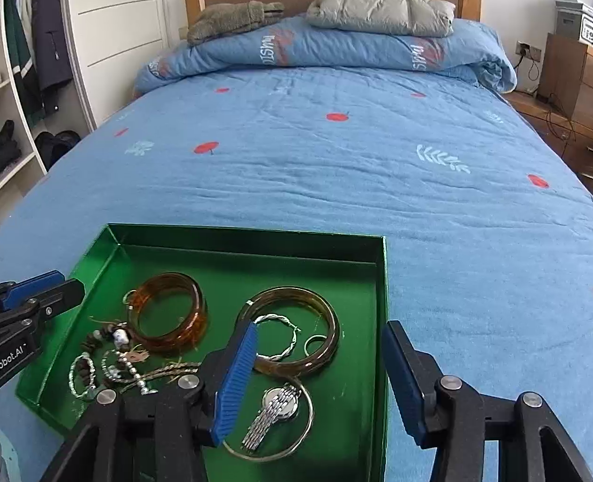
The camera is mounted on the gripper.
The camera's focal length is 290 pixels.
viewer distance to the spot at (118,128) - 26.6 in.
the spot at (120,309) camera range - 9.2 in.
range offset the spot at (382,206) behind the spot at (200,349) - 4.5 in.
